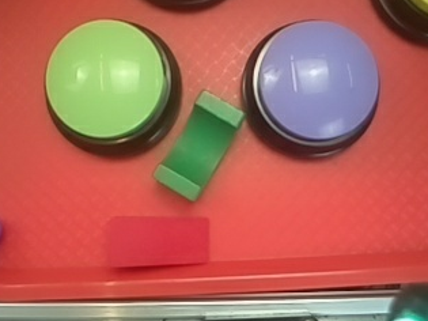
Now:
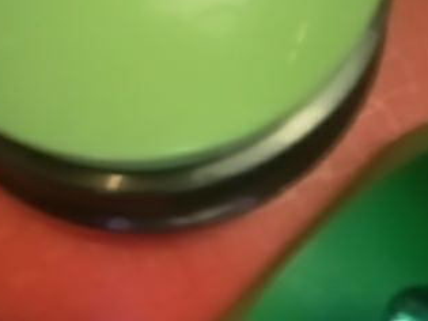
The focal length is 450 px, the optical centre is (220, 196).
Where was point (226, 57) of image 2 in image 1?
[133, 92]
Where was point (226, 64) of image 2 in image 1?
[134, 94]
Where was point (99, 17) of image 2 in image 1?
[104, 94]
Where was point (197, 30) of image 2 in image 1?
[125, 89]
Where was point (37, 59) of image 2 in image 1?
[95, 108]
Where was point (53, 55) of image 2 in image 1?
[98, 106]
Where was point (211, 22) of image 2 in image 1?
[127, 86]
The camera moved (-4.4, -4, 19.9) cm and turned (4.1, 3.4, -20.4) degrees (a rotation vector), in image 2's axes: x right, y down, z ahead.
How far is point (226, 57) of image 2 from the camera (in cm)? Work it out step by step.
Match in image 1: (133, 92)
Lens distortion: small
Corrected for the turn = (133, 92) rotated by (-4.1, -3.4, 20.4) degrees = (143, 96)
Disparity in x = 143 - 226 = -83 px
Pixels from centre = 143 - 220 = -77 px
Depth = (focal length * move right - pixels from centre * move ahead) / disparity = (450 * (-4.4) - (-77) * 19.9) / (-83) = (-1980 - (-1532.3)) / (-83) = -447.7 / (-83) = 5.4 cm
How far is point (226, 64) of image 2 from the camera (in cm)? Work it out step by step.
Match in image 1: (134, 94)
Lens distortion: small
Corrected for the turn = (134, 94) rotated by (-4.1, -3.4, 20.4) degrees = (143, 98)
Disparity in x = 143 - 226 = -83 px
Pixels from centre = 143 - 220 = -77 px
Depth = (focal length * move right - pixels from centre * move ahead) / disparity = (450 * (-4.4) - (-77) * 19.9) / (-83) = (-1980 - (-1532.3)) / (-83) = -447.7 / (-83) = 5.4 cm
